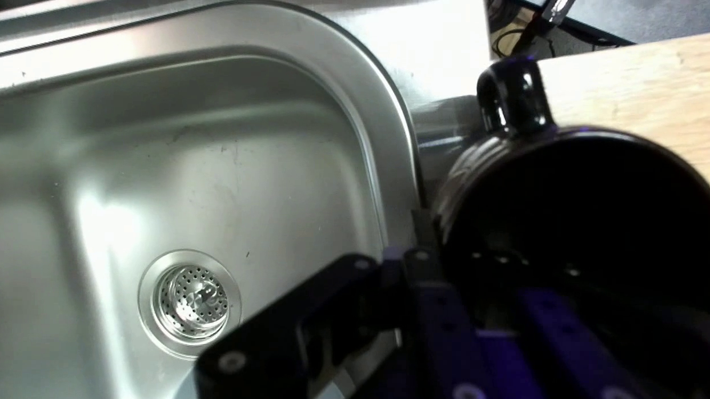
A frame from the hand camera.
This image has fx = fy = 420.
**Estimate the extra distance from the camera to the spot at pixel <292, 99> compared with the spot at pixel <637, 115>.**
15.9 centimeters.

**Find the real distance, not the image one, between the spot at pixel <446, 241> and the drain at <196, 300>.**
38.1 centimeters.

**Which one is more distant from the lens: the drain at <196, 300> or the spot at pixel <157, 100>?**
The drain at <196, 300>.

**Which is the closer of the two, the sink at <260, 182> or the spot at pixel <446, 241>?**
The spot at pixel <446, 241>.

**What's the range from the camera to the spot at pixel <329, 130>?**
38.6 centimeters.

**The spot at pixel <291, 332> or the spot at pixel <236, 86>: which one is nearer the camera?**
The spot at pixel <291, 332>.

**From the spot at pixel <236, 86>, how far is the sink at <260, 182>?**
11.9 centimeters.

